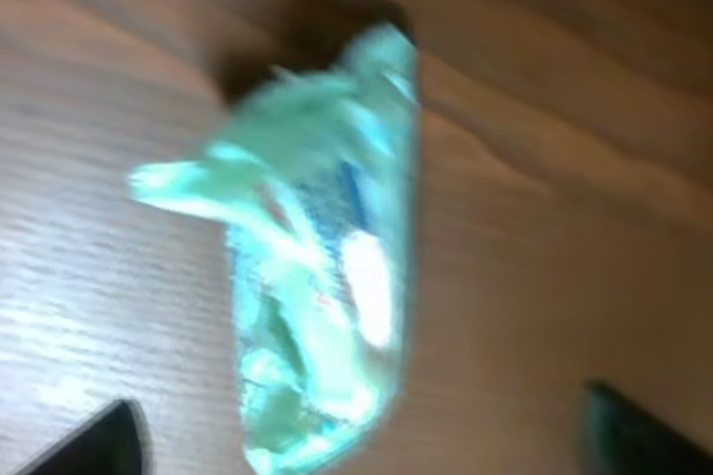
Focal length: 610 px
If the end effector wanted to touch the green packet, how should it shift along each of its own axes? Left 1.1 cm, up 2.0 cm, forward 6.6 cm.
